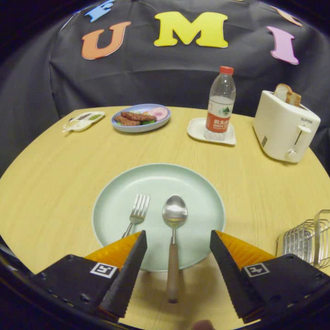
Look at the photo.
<question>Where along the depth axis is the wide pale green round plate located at column 199, row 192, counting from the camera in centimeters? Tell me briefly.</question>
<answer>Depth: 24.5cm.</answer>
<question>Is the small white square coaster located at column 199, row 130 out past 80cm from the camera? Yes or no?</question>
<answer>no</answer>
<question>Next: the round light-wood table located at column 56, row 183 or the silver metal fork located at column 137, row 213, which is closer to the camera? Answer in a sentence.</question>
<answer>The silver metal fork sits closer.</answer>
<question>Who is nearer to the camera, the red cap located at column 226, row 70 or the small flat packet located at column 83, row 121? Tell me briefly.</question>
<answer>The red cap, by the look of it.</answer>
<question>Is the cream boxy toaster located at column 283, row 130 nearer than 10cm to the camera or not? Yes or no?</question>
<answer>no</answer>
